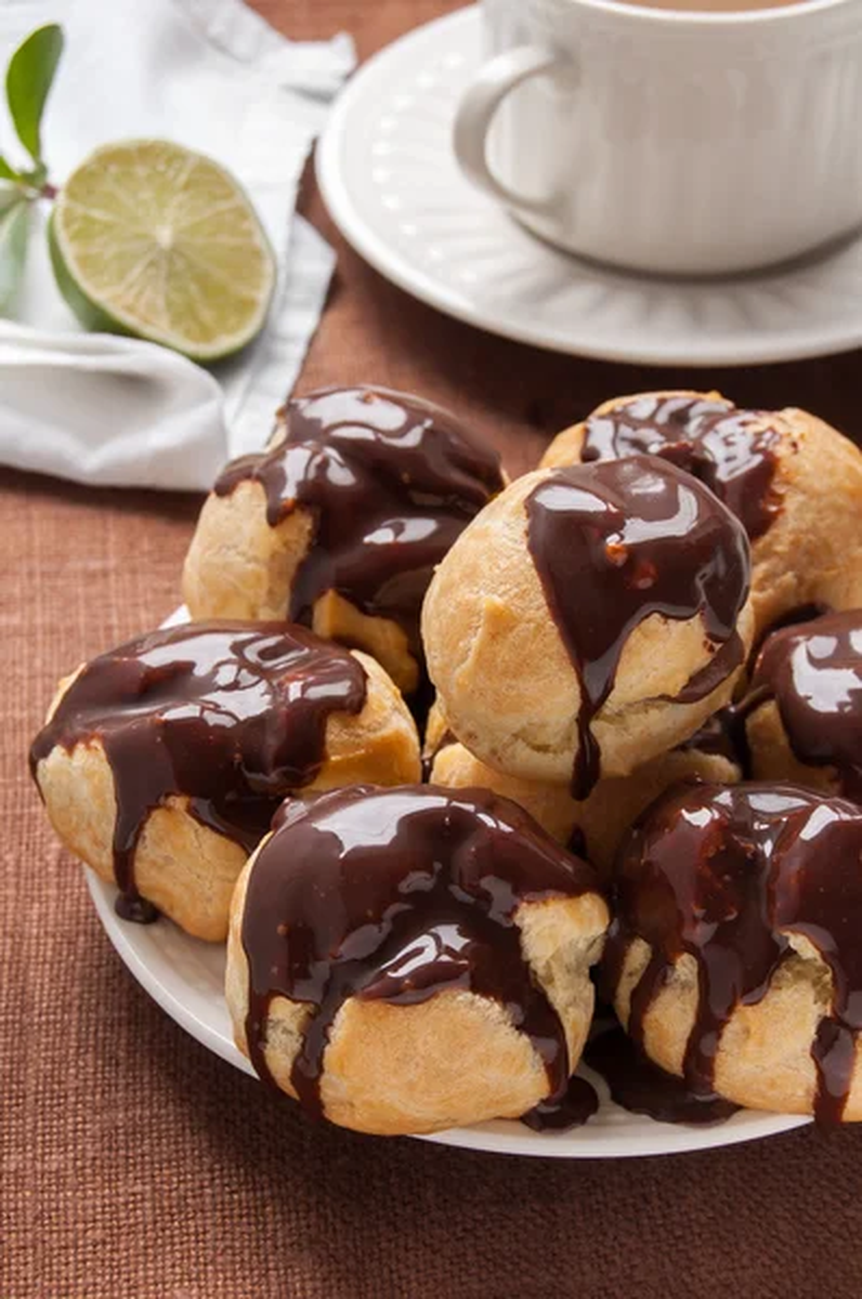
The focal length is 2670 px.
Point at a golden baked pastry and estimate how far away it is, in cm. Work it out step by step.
Pixel: (209, 756)
Endpoints: (53, 825), (386, 678)
Apparent size = √((386 - 53)² + (825 - 678)²) = 364 px
True size ≈ 5.7 cm
Distance = focal length · true size / apparent size = 2670 · 5.7 / 364 = 41.8 cm
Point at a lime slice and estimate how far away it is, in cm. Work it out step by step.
Pixel: (163, 250)
Endpoints: (70, 178), (260, 325)
Apparent size = √((260 - 70)² + (325 - 178)²) = 240 px
True size ≈ 5.3 cm
Distance = focal length · true size / apparent size = 2670 · 5.3 / 240 = 59.0 cm
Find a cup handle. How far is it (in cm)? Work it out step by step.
Pixel: (486, 113)
Endpoints: (484, 189), (510, 50)
Apparent size = √((510 - 484)² + (189 - 50)²) = 141 px
True size ≈ 2.9 cm
Distance = focal length · true size / apparent size = 2670 · 2.9 / 141 = 54.9 cm
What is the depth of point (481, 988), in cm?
38.3
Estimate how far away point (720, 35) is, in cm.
52.3
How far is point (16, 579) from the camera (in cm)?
54.7
